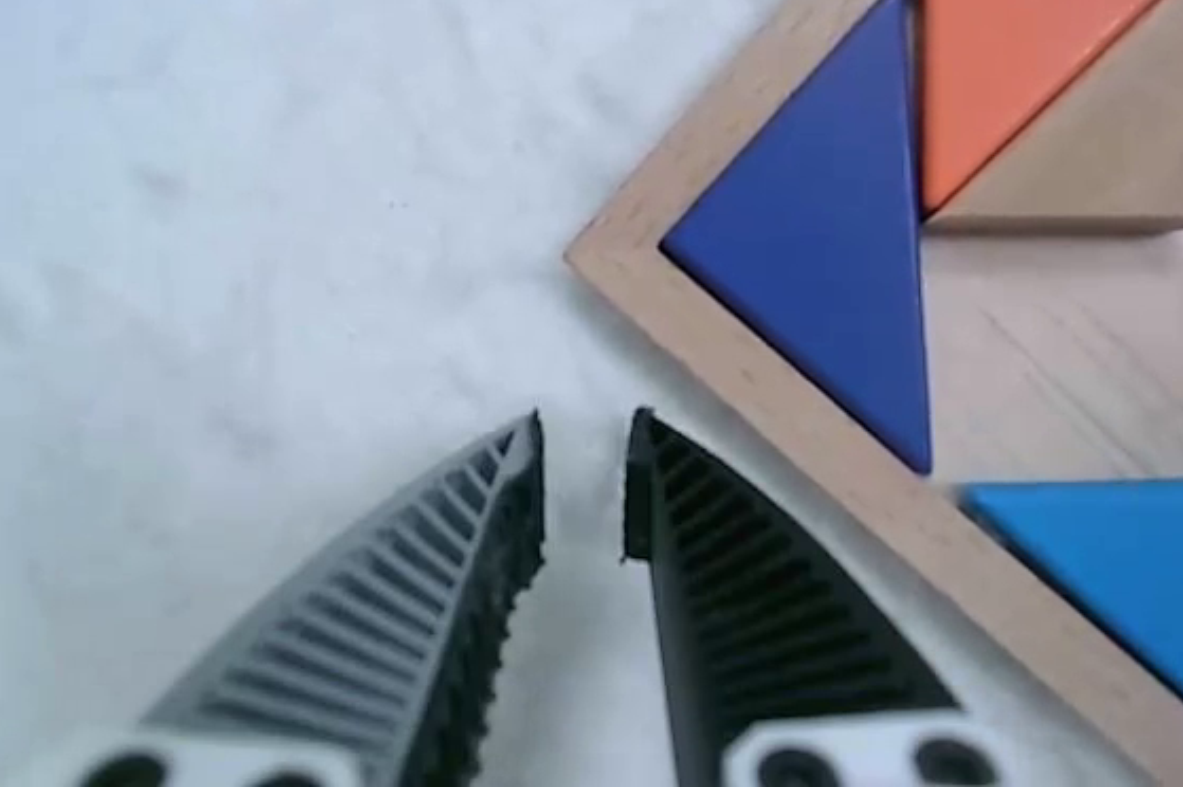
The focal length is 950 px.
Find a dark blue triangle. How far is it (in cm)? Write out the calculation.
Pixel: (830, 225)
Edges: (665, 237), (918, 227)
Size in pixels = √((918 − 665)² + (237 − 227)²) = 253 px
True size ≈ 3.4 cm
Depth = focal length × true size ÷ size in pixels = 950 × 3.4 ÷ 253 = 12.8 cm
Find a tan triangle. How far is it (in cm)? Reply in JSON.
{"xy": [1084, 161], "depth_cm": 12.3}
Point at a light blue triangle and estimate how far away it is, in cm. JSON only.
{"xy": [1148, 576], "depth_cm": 12.1}
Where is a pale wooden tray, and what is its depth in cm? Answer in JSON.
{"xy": [767, 386], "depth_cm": 12.9}
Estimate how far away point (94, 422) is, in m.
0.152
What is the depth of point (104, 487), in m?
0.151
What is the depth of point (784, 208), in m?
0.129
